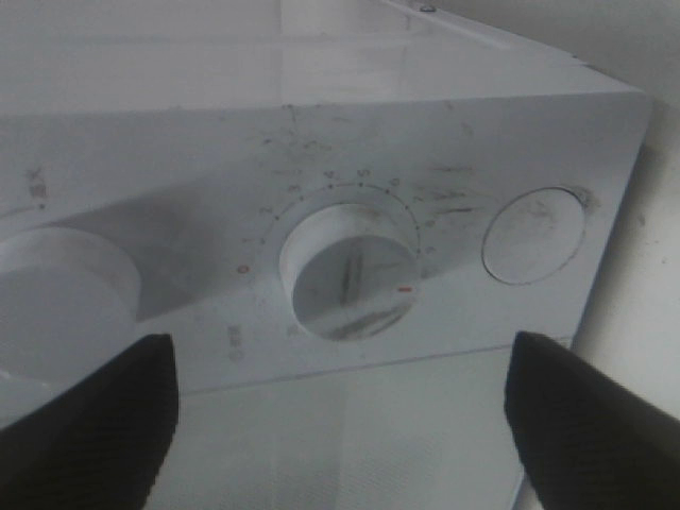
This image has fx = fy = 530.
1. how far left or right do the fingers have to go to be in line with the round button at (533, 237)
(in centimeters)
Probably 6.2 centimeters right.
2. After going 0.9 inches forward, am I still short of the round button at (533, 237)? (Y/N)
Y.
